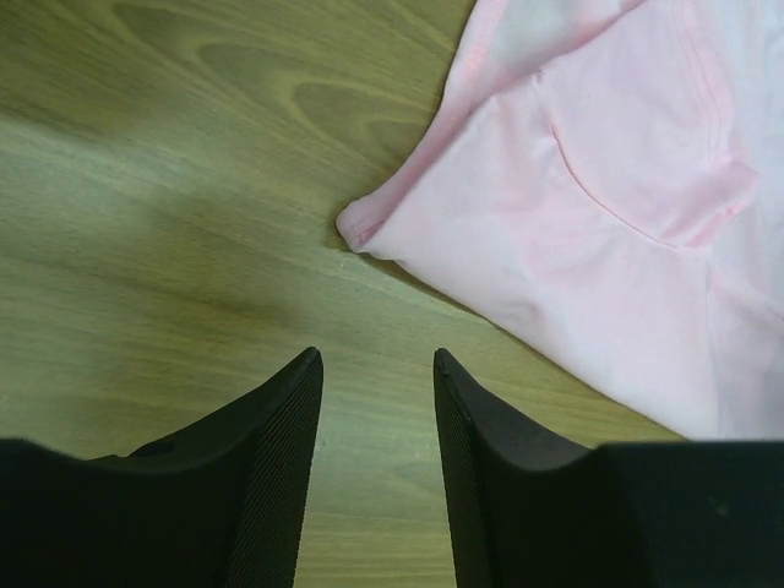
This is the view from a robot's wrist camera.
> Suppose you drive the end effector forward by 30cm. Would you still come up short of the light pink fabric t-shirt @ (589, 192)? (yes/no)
no
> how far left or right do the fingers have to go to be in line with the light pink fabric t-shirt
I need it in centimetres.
11.1cm right or so.
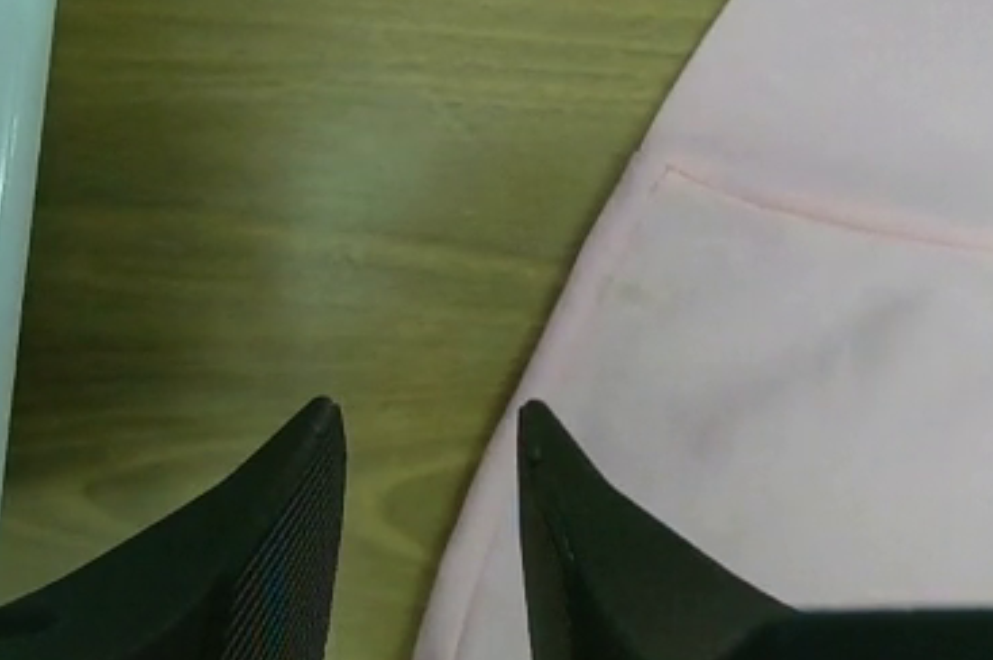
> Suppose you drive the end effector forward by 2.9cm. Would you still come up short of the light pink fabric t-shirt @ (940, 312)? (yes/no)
yes
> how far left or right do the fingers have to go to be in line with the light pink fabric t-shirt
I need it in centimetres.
10.7cm right or so.
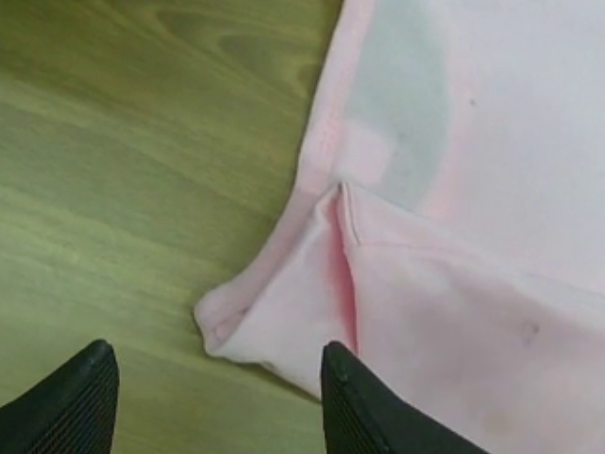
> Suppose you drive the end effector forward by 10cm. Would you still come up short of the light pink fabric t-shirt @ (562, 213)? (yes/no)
yes
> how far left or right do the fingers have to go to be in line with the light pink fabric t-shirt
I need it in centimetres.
15.0cm right or so.
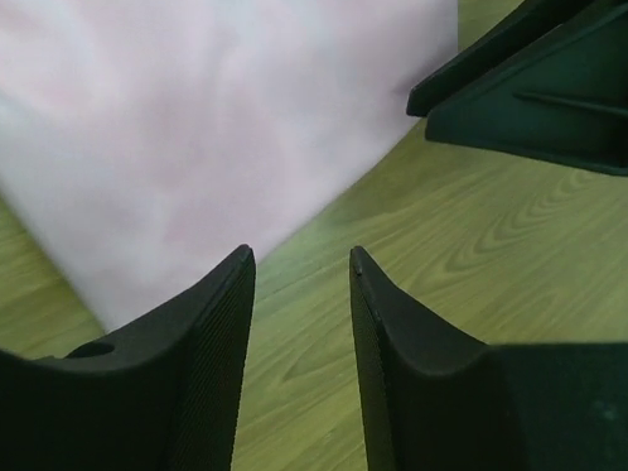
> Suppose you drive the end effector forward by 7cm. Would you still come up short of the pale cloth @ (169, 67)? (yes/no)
yes
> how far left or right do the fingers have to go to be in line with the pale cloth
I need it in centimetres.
6.0cm left or so.
